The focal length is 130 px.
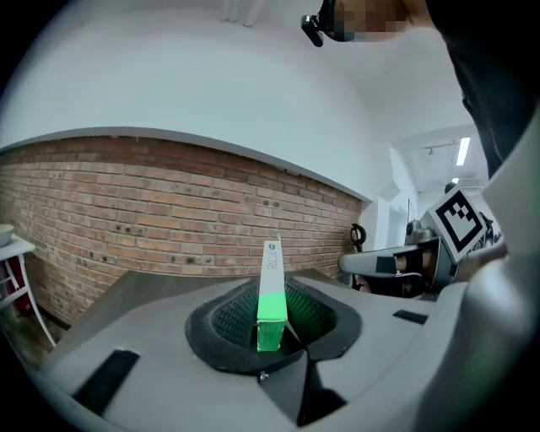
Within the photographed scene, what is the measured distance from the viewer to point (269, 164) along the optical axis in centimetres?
75.2

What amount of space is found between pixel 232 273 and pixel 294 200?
600 millimetres

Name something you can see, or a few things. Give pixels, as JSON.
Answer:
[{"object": "package", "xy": [271, 290]}]

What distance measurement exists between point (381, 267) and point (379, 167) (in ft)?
4.981

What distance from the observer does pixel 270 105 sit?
59.0 cm

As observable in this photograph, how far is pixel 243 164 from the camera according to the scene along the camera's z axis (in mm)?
682

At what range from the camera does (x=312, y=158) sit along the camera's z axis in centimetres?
72.8

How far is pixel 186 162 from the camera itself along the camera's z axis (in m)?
0.549

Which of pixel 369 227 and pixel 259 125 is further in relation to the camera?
pixel 369 227

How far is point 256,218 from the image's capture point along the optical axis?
0.727 metres

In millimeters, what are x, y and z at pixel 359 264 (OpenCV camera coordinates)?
(108, 61, 132)

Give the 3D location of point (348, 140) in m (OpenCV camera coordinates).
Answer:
(0.668, -0.649, 0.917)

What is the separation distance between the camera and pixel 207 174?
59.9cm

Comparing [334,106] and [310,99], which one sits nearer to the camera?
[310,99]

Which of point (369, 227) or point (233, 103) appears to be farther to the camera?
point (369, 227)

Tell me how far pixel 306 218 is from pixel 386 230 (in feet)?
3.658

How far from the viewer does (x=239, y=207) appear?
681 mm

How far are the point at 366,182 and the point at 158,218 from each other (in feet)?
5.284
